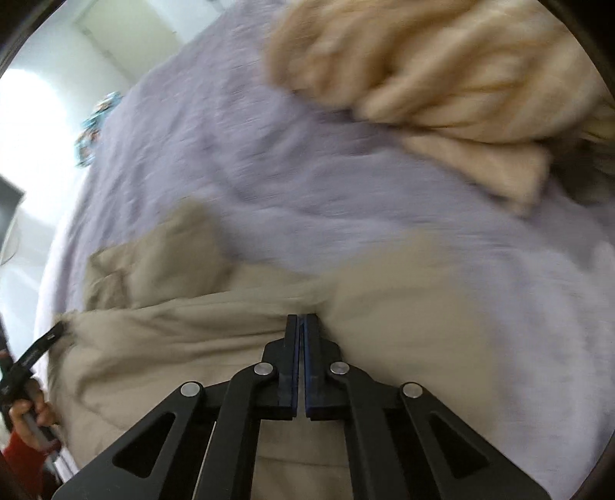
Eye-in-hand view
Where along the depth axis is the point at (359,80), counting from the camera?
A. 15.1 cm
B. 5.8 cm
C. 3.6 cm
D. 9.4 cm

A

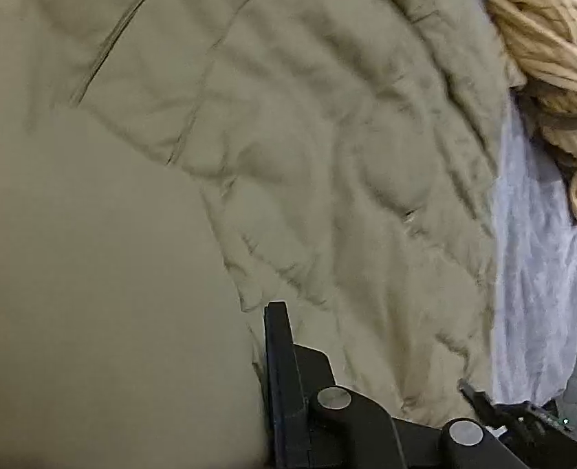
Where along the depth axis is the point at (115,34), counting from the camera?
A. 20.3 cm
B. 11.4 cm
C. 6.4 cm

B

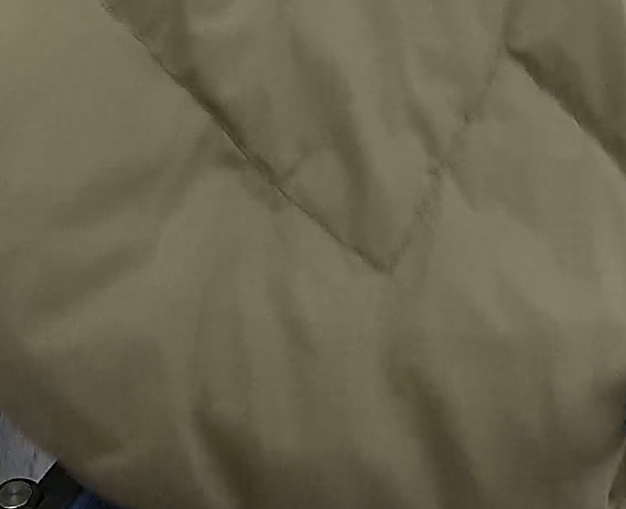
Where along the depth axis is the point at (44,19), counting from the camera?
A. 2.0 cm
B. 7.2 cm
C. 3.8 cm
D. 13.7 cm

B

